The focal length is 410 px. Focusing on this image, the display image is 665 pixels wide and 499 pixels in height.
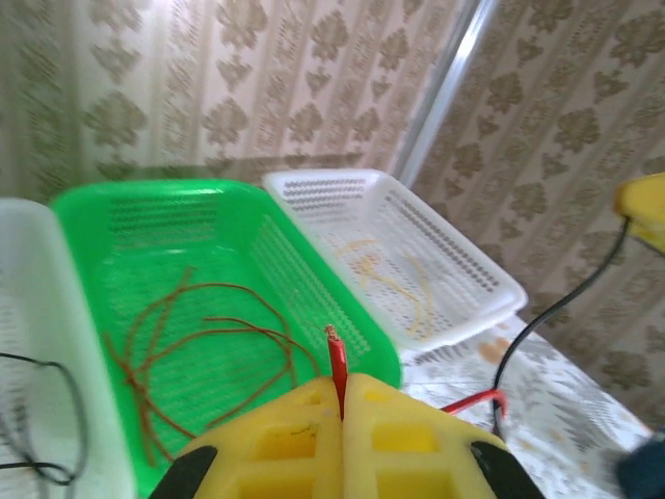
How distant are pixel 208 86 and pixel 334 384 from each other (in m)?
0.52

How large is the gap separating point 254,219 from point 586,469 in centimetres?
52.9

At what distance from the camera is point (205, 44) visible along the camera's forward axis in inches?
18.91

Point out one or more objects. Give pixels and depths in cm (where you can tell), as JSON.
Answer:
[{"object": "black cable", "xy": [556, 307]}, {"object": "red cable", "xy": [334, 351]}, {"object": "green basket", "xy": [156, 193], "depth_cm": 50.2}]

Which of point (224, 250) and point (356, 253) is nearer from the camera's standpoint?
point (224, 250)

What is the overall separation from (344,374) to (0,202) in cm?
45.0

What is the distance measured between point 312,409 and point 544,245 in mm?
726

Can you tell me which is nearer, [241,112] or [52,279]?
[52,279]

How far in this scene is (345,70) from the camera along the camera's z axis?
0.63 m

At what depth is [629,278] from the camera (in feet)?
2.02

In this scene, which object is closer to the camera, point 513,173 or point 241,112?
point 241,112

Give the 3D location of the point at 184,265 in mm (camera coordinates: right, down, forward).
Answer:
(-203, 21, 541)

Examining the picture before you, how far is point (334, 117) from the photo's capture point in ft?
2.24

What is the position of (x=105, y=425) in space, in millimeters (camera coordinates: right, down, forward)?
(-152, 116, 265)

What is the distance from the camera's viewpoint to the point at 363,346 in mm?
429

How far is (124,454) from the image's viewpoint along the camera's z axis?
25.4cm

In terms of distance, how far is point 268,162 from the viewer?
2.157 feet

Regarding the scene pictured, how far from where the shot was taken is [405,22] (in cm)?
64.5
